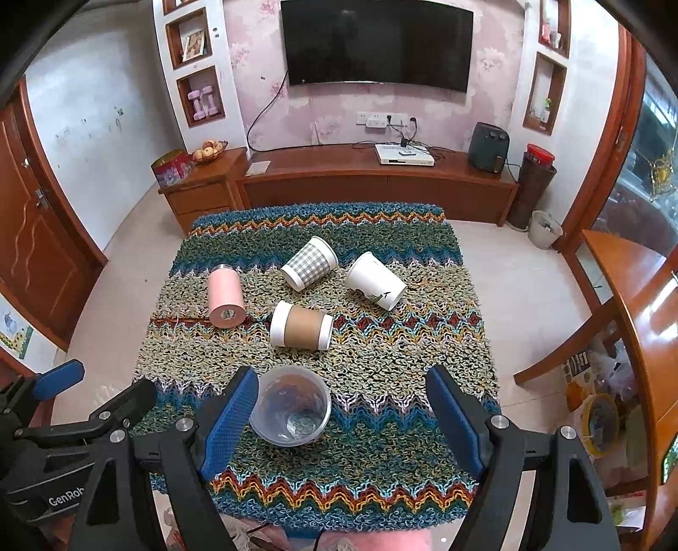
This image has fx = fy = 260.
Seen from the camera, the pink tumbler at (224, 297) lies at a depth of 15.6 in.
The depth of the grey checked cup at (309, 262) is 17.2 in.
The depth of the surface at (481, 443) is 2.5 in.
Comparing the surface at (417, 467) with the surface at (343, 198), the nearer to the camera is the surface at (417, 467).
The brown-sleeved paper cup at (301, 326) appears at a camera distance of 14.4 in.
